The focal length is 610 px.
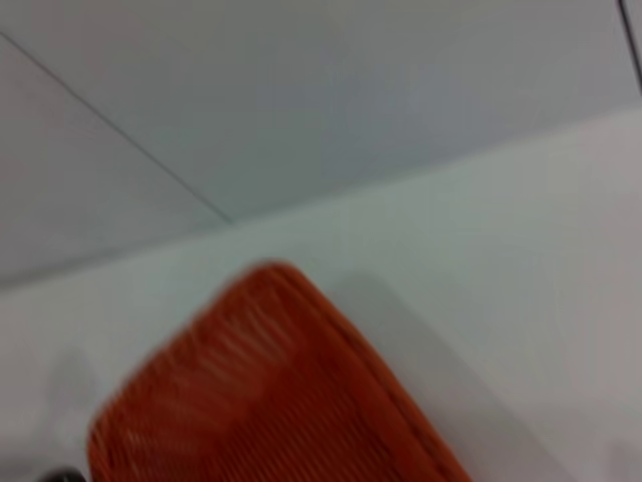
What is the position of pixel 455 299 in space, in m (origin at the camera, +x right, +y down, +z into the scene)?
(0.095, 0.043, 0.452)

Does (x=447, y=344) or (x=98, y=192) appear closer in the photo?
(x=447, y=344)

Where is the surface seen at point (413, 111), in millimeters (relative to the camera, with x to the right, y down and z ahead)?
(68, -103, 482)

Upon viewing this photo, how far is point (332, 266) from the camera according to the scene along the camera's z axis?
544 mm

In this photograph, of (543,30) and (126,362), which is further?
(126,362)

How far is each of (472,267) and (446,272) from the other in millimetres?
21

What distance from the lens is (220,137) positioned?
1.762 feet

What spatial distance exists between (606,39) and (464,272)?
184 millimetres

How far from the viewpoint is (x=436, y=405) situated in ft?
1.360

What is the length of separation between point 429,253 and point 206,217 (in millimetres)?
273

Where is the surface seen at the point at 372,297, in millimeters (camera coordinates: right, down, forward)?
(37, 45, 498)

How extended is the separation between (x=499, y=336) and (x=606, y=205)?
4.69 inches

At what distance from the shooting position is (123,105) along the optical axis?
0.518 metres

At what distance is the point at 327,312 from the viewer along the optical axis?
409 mm

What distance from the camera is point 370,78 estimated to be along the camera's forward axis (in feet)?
1.498

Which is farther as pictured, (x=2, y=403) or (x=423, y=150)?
(x=2, y=403)

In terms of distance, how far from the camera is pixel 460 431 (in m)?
0.395

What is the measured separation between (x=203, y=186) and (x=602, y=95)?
0.365 m

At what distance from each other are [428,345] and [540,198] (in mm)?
140

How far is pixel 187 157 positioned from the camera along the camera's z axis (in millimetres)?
568

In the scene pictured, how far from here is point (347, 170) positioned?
1.822ft
